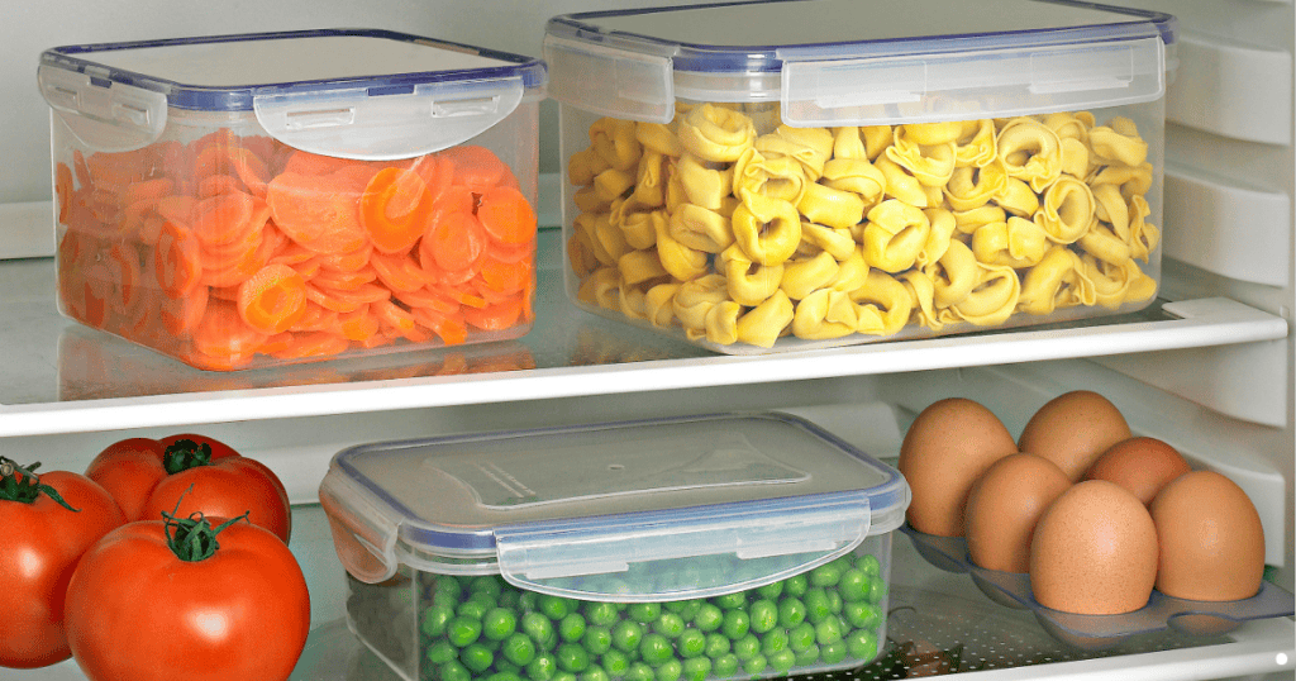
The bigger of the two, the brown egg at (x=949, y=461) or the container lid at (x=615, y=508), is the container lid.
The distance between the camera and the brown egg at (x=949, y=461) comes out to 946 millimeters.
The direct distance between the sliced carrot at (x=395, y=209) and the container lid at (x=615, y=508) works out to 135 millimeters.
